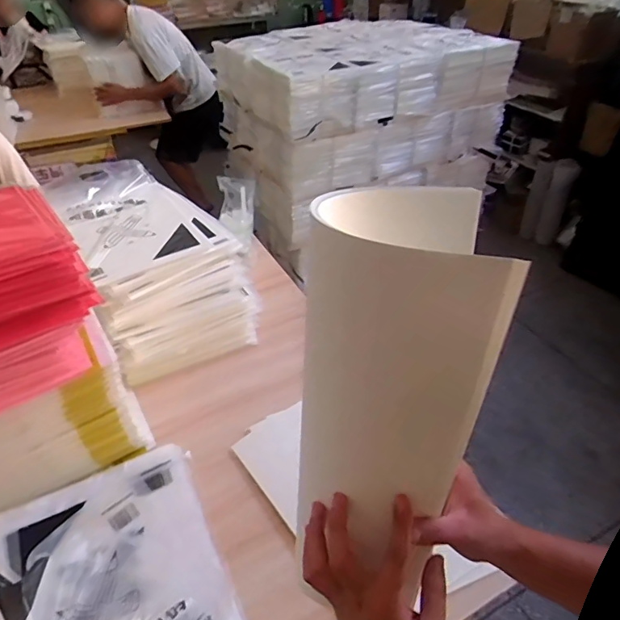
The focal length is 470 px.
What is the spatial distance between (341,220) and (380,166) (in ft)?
6.051

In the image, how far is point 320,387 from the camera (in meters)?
0.375

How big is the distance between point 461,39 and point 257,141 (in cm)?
99.6

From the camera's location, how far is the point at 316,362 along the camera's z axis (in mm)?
366

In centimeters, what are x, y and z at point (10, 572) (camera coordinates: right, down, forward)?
(-46.4, 40.7, 72.3)

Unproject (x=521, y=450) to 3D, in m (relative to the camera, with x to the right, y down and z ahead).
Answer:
(0.782, 0.519, 1.744)

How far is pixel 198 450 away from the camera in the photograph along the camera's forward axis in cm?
90.1

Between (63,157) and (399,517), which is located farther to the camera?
(63,157)

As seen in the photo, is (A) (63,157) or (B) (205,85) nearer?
(A) (63,157)

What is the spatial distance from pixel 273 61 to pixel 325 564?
194.4 centimetres

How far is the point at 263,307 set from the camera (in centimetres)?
111.5

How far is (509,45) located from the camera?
1.950 meters

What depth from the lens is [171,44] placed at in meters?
2.383

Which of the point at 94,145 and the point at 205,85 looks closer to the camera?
the point at 94,145

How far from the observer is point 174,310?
991 mm

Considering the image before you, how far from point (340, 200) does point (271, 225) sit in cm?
191.5

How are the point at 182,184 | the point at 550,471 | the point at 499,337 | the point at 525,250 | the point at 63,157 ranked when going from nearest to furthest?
the point at 499,337, the point at 550,471, the point at 63,157, the point at 525,250, the point at 182,184

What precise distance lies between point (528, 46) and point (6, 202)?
2.562 meters

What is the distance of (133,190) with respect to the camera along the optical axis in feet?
3.932

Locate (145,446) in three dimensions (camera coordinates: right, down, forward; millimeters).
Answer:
(-309, 257, 875)

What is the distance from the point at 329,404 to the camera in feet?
1.236

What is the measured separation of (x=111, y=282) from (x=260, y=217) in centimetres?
143.3

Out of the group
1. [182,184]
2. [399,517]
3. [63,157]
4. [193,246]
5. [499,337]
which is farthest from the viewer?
[182,184]
